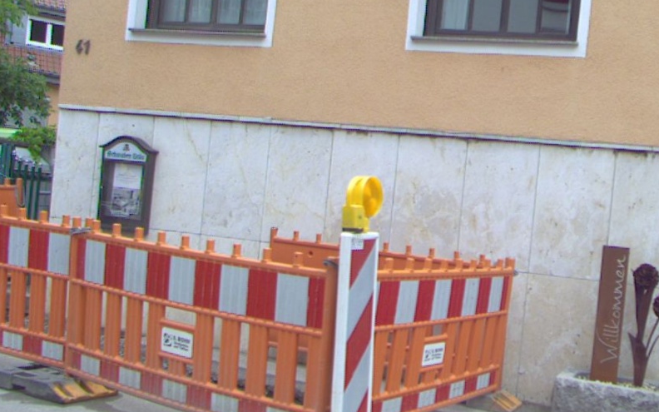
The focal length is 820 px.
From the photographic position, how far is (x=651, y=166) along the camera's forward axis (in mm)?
5915

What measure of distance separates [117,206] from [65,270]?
2.31 meters

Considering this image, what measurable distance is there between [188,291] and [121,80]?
3762 mm

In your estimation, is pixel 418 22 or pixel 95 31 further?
pixel 95 31

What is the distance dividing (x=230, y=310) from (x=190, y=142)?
3380mm

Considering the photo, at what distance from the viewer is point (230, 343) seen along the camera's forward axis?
7489 mm

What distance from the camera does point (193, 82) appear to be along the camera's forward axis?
781 centimetres

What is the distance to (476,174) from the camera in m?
6.58

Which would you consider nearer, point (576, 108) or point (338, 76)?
point (576, 108)

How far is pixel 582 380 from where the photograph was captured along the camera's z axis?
18.4 ft

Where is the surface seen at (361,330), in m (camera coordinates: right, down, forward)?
(0.17, 0.60, 4.21)

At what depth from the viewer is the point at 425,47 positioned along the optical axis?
6819 millimetres

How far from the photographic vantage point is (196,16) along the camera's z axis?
8.20 meters

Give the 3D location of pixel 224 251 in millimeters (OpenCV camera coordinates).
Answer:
(-893, 394, 7624)

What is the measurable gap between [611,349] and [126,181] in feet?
15.4

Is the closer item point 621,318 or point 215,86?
point 621,318

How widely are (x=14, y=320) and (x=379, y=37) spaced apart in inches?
184

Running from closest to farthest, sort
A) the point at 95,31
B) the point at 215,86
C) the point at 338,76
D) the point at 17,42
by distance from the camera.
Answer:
1. the point at 338,76
2. the point at 215,86
3. the point at 95,31
4. the point at 17,42

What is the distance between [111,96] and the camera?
822 cm

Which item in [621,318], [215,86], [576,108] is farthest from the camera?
[215,86]

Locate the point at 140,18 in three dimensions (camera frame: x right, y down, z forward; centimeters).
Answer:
(-168, -166, 818)

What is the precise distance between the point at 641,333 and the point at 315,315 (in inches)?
111

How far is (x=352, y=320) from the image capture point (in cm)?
417
